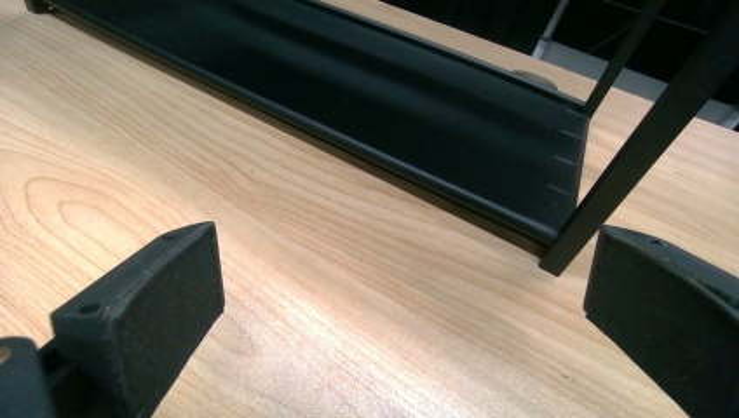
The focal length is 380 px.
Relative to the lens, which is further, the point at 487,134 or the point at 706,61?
the point at 487,134

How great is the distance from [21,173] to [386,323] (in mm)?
118

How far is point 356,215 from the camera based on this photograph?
0.129m

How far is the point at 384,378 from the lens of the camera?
89 millimetres

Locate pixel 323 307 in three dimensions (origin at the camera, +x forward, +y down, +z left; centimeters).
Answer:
(10.0, 2.6, 1.2)

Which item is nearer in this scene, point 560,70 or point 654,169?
point 654,169

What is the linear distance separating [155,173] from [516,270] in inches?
4.84

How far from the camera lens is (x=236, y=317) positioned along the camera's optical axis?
3.65 inches

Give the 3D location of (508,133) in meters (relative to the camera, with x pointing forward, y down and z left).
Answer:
(0.174, -0.036, -0.064)

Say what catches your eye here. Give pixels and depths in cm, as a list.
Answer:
- light wooden table (288, 262): 10.9 cm

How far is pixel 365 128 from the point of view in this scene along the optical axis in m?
0.152

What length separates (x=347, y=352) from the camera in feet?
0.302

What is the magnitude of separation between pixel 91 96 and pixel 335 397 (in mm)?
150

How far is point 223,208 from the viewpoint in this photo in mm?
119

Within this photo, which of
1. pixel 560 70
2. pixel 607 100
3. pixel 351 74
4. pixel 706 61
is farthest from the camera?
pixel 560 70

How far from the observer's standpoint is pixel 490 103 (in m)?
0.194

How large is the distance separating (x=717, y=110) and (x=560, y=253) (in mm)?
1238

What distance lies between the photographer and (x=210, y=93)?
16.8cm
